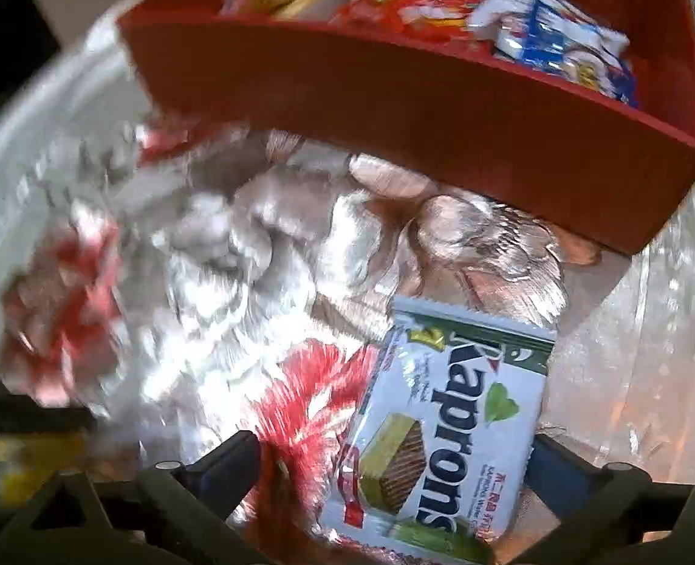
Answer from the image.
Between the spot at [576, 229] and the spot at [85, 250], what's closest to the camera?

spot at [576, 229]

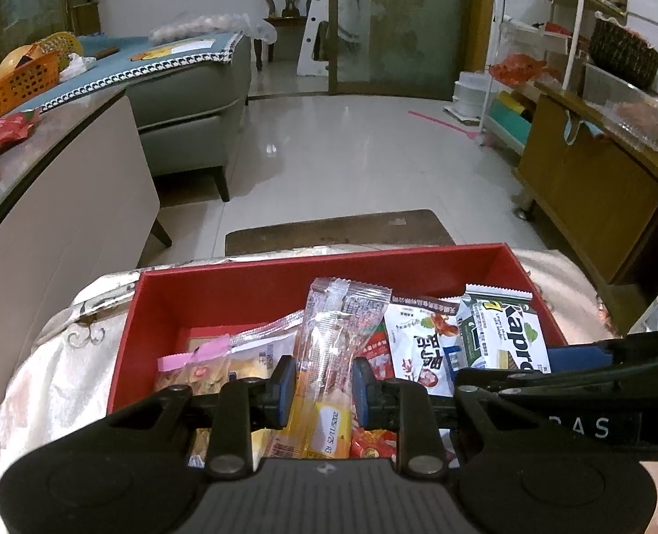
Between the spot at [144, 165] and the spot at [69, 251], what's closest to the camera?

spot at [69, 251]

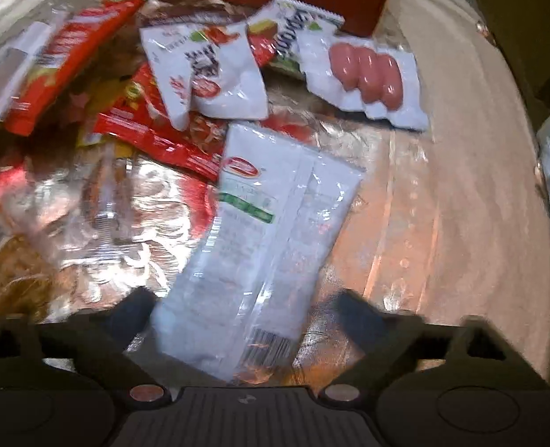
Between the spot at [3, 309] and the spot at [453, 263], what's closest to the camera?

spot at [3, 309]

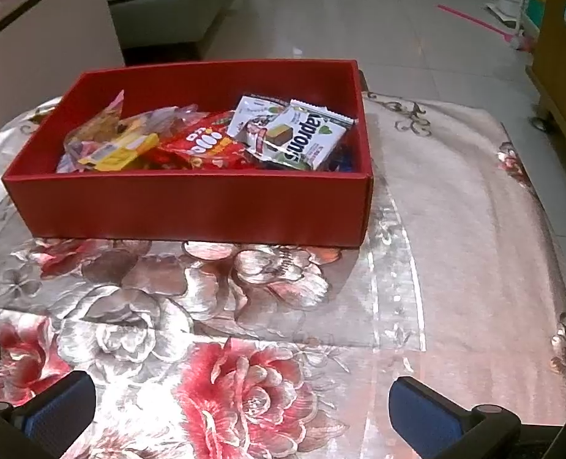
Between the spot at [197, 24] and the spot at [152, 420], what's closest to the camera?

spot at [152, 420]

